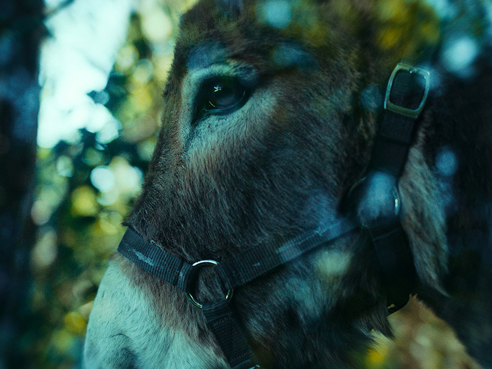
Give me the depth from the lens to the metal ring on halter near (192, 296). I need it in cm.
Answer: 38.7 cm, roughly.
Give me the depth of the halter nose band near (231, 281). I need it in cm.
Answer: 38.1 cm, roughly.
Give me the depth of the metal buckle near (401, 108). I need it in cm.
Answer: 34.1 cm, roughly.
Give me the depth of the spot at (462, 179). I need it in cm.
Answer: 33.3 cm, roughly.
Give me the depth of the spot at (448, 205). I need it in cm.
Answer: 33.9 cm, roughly.
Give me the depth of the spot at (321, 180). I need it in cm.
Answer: 37.5 cm, roughly.
